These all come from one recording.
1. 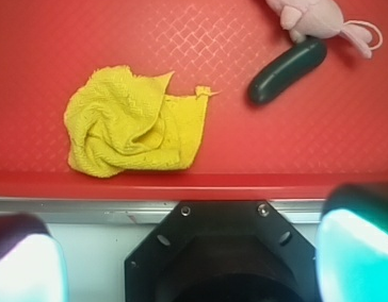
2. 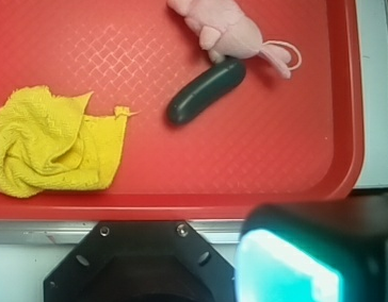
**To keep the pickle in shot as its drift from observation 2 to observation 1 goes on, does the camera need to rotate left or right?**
Right.

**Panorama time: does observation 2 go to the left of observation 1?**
No.

